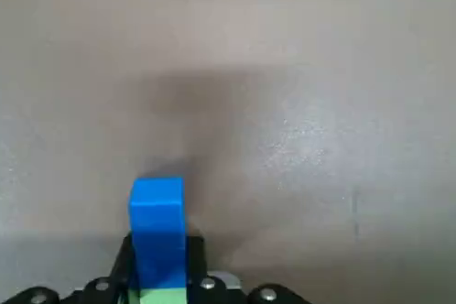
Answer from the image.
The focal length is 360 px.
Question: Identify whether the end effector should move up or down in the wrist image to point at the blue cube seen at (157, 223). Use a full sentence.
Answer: To be aimed dead at the blue cube seen at (157, 223), I should move in my camera view up.

